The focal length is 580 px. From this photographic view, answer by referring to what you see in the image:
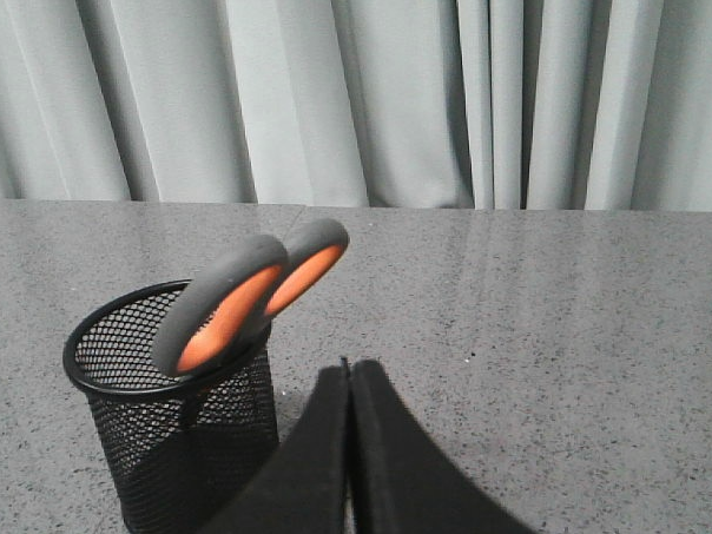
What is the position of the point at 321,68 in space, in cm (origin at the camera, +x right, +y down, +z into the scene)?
(-3.4, -19.6, 56.8)

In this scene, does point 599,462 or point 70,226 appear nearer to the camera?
point 599,462

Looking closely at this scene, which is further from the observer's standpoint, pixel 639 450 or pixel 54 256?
pixel 54 256

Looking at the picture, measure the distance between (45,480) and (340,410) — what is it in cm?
28.1

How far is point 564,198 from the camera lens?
2.029 ft

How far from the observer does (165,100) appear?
0.616 m

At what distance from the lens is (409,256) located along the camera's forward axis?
1.671 ft

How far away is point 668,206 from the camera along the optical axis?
0.617m

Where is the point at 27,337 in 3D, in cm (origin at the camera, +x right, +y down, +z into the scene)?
(-23.9, 5.1, 42.3)

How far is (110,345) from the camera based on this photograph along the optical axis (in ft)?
0.907

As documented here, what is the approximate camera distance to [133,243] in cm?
55.8

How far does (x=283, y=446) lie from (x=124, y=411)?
0.166m

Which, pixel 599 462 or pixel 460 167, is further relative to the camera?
pixel 460 167

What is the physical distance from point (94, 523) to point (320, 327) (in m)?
0.188

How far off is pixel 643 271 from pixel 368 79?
1.056 ft

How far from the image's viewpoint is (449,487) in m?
0.072

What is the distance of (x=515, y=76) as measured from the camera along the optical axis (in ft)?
1.818
